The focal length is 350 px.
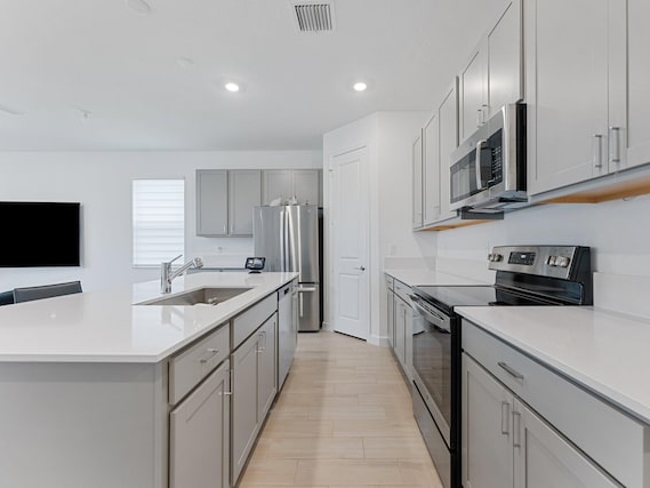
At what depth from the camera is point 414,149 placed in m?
3.91

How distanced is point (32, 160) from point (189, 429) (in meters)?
6.93

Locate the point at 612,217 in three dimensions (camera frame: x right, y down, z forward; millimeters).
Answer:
(1174, -107, 1376)

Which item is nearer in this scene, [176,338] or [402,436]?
[176,338]

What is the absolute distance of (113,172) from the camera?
236 inches

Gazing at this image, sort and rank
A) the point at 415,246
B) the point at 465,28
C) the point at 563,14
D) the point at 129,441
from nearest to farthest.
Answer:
the point at 129,441 < the point at 563,14 < the point at 465,28 < the point at 415,246

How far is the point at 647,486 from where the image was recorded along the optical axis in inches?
22.9

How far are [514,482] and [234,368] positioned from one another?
1104 mm

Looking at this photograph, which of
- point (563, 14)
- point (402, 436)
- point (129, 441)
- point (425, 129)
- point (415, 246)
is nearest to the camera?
point (129, 441)

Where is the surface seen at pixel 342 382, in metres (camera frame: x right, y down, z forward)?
(0.15, 1.17, 2.96)

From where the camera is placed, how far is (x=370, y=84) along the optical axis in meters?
3.45

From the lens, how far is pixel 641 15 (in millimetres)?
891

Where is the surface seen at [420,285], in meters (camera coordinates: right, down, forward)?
(0.68, 0.29, 2.45)

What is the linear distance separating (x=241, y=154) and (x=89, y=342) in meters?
5.22

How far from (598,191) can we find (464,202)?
32.6 inches

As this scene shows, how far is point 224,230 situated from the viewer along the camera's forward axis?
221 inches

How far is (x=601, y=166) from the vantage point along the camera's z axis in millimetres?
1036

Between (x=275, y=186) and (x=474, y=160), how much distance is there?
3.94 m

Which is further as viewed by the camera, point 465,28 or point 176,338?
point 465,28

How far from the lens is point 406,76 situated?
329cm

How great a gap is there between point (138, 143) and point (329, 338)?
164 inches

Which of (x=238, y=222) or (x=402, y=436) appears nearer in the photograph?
(x=402, y=436)

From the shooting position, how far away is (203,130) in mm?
4899
